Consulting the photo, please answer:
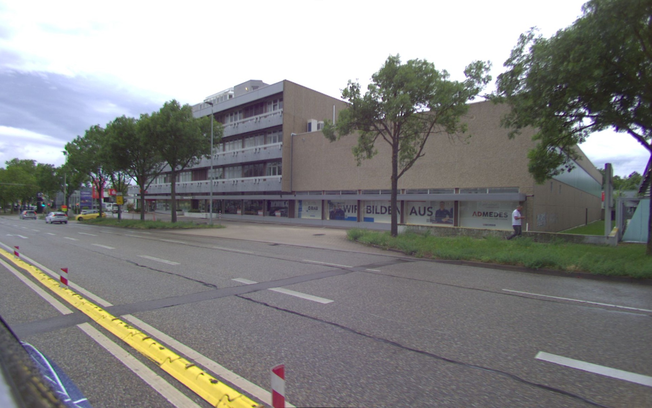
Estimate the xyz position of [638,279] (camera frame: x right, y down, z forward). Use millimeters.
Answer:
(7374, 1724, 7870)

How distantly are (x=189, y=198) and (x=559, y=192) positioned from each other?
161 feet

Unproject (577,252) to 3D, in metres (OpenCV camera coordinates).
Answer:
(7.74, 1.46, 10.21)

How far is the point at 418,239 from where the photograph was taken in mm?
13597

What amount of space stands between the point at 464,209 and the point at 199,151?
2298cm

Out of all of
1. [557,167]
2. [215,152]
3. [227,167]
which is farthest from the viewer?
[227,167]

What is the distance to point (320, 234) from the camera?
21.3 meters

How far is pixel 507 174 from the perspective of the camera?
82.0ft

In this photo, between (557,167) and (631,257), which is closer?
(631,257)

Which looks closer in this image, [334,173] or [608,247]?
[608,247]

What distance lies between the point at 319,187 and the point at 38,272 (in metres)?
30.8

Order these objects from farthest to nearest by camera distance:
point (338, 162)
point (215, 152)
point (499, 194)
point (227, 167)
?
point (227, 167) → point (338, 162) → point (215, 152) → point (499, 194)

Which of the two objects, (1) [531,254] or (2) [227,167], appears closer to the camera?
(1) [531,254]

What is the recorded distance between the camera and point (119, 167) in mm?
35422

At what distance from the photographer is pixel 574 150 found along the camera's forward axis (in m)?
13.0

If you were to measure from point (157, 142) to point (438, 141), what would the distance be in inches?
928

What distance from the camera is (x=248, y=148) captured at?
158 ft

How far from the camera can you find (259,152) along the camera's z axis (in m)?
43.2

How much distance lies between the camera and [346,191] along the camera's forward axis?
1388 inches

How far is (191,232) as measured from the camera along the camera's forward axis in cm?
2613

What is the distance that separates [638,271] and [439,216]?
70.6ft

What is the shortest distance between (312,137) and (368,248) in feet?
84.8

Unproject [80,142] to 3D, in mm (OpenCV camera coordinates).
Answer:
(-25935, -6324, 36597)
